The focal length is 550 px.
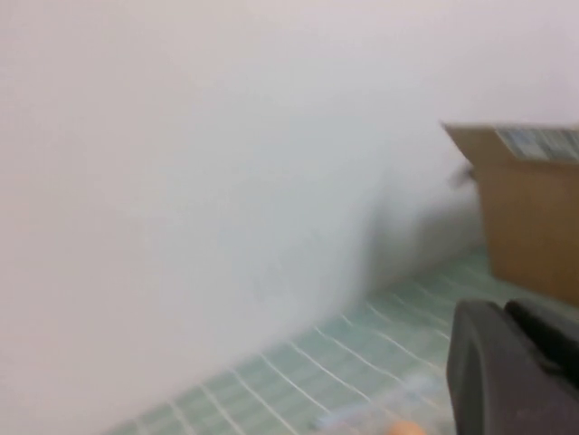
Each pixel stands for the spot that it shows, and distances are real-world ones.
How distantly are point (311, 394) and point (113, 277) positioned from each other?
236mm

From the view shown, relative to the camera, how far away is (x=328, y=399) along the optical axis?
1.823 ft

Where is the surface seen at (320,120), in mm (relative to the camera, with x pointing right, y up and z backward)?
(44, 123, -646)

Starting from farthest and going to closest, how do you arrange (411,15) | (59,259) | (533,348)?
1. (411,15)
2. (59,259)
3. (533,348)

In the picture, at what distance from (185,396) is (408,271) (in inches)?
13.62

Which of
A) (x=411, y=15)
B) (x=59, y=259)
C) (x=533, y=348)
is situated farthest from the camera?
(x=411, y=15)

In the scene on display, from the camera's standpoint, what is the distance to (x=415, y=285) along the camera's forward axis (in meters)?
0.75

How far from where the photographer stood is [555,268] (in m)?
0.63

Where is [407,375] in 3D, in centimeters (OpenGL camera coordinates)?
(12.8, -15.6, -56.9)

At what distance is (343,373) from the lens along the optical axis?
23.25 inches

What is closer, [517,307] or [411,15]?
[517,307]

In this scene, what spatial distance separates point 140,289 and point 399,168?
36.4cm

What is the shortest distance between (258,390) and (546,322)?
0.53 m

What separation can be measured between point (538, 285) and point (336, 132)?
306 millimetres

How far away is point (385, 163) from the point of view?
2.326 feet

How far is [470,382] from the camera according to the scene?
0.10 m

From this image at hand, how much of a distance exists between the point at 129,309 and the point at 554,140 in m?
0.46

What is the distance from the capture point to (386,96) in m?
0.69

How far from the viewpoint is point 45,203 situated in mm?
517

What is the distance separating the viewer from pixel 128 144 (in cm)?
54.1

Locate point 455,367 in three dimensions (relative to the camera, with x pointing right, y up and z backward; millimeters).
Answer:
(35, -29, -112)

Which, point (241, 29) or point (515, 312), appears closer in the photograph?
point (515, 312)

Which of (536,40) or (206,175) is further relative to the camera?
(536,40)
